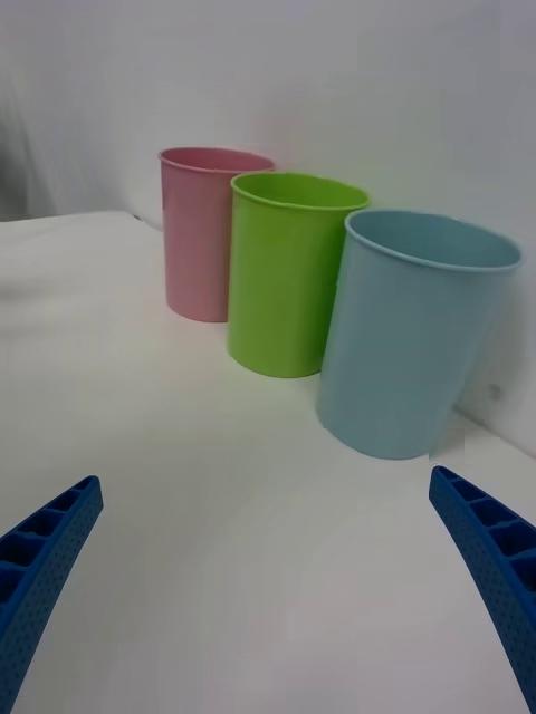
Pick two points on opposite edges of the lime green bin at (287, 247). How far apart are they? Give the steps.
Physical size: about 26.6 cm
Endpoints: (296, 376), (300, 175)
Size in pixels = sqrt((300 - 296)^2 + (376 - 175)^2) = 201 px
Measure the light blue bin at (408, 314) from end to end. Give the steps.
Physical size: about 26.3 cm
Endpoints: (398, 458), (437, 215)
Size in pixels = sqrt((437 - 398)^2 + (458 - 215)^2) = 246 px
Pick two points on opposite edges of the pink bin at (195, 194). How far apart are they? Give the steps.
Physical size: about 25.6 cm
Endpoints: (171, 308), (219, 149)
Size in pixels = sqrt((219 - 171)^2 + (308 - 149)^2) = 166 px
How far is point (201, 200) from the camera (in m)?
0.568
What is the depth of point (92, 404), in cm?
49.5
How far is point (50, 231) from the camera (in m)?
0.920
